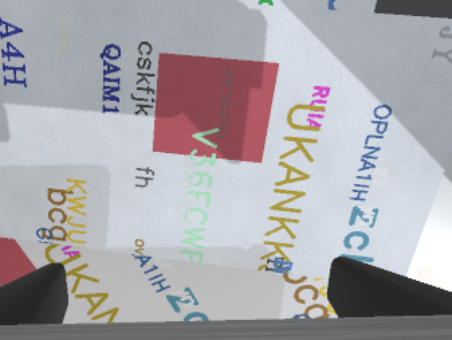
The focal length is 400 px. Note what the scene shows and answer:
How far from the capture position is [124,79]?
139 millimetres

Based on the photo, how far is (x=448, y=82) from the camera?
143 millimetres

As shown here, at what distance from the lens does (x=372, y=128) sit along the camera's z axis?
0.147 meters

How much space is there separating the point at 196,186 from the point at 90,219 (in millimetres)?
46

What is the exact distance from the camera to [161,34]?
0.135 m

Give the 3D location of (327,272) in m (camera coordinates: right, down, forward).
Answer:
(0.040, 0.041, 0.163)

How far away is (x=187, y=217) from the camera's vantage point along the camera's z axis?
0.155 m

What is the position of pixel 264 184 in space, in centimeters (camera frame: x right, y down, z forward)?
(1.4, 0.6, 15.2)

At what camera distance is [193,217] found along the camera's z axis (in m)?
0.155

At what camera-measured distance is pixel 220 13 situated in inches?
5.28

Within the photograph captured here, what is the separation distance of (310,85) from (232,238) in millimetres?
63

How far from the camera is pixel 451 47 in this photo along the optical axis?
0.140m

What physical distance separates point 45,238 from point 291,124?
0.107m

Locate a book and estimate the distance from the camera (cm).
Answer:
(173,56), 13.7 cm
